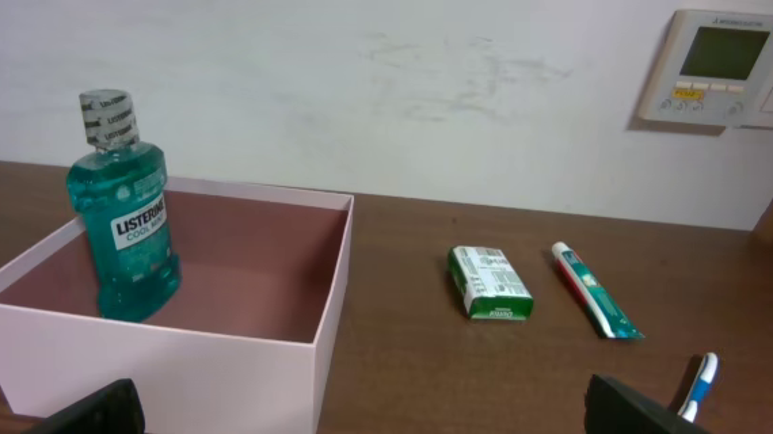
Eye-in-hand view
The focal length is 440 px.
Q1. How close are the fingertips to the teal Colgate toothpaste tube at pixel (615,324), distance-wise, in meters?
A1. 0.38 m

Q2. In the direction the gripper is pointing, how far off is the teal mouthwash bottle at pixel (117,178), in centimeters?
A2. 21 cm

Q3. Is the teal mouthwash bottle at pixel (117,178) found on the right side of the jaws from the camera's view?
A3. no

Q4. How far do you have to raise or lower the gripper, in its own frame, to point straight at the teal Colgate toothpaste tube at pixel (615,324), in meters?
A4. down by 0.16 m

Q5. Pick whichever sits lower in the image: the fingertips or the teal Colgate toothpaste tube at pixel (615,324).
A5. the fingertips

